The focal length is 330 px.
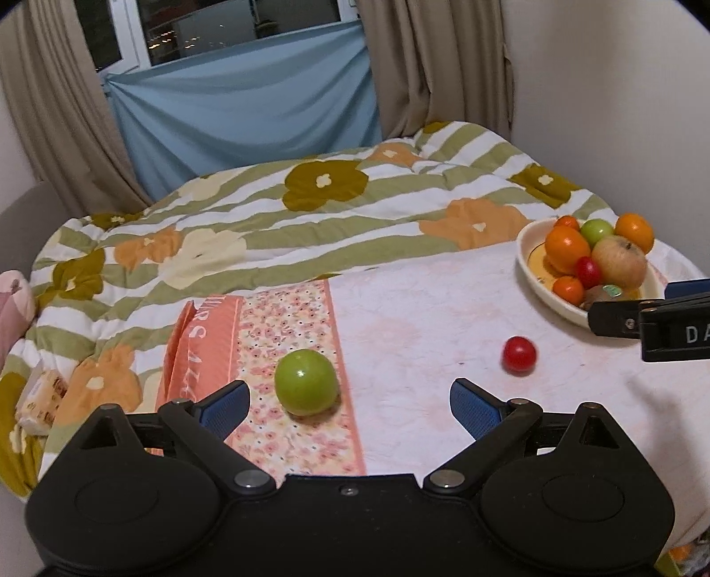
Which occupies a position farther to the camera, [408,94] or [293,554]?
[408,94]

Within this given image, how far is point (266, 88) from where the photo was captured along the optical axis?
116.4 centimetres

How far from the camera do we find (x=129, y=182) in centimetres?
114.5

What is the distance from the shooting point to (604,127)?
2.473ft

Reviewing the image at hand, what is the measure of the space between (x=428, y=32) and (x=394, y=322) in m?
1.221

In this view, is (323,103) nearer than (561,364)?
No

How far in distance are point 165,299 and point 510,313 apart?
2.466 ft

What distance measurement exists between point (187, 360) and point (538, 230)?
448 millimetres

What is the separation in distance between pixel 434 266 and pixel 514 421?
12.66 inches

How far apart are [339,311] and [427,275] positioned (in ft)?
0.364

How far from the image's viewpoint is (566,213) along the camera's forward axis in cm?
73.8

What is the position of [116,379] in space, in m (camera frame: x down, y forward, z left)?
(0.150, 0.569, 0.501)

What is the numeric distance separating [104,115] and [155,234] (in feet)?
2.276

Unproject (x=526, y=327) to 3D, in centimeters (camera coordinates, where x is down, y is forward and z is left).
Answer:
(1.9, 30.2, -17.8)

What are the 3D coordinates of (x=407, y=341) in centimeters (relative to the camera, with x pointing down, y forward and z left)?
(3.2, 31.5, -5.4)

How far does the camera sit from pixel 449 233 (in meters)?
0.733

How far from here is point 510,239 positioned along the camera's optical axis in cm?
69.9

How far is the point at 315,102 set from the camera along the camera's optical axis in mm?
1260

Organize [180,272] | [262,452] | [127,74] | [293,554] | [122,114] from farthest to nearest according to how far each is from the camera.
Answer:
[122,114]
[127,74]
[180,272]
[262,452]
[293,554]

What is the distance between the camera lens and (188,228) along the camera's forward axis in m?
0.902

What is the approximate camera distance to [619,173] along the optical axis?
78.1 cm

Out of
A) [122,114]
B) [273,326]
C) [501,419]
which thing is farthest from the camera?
[122,114]

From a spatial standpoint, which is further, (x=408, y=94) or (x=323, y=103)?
(x=323, y=103)
